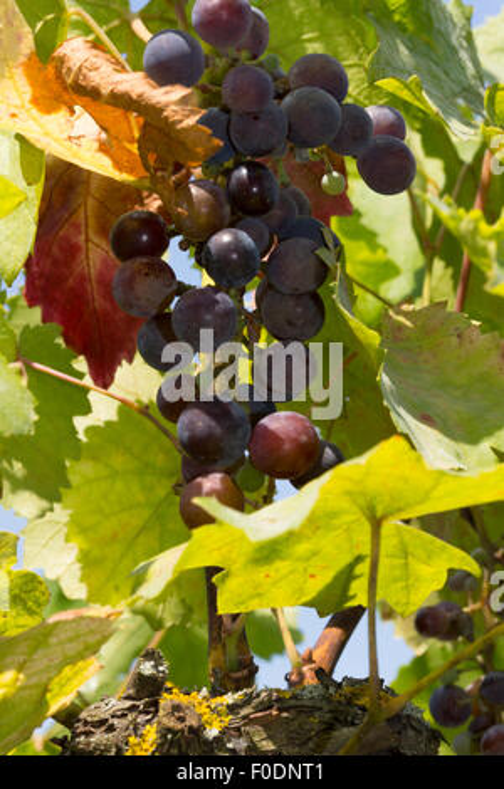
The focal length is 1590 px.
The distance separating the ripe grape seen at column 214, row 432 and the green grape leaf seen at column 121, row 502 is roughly 12.0 cm.
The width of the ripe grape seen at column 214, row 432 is 1.5 cm.
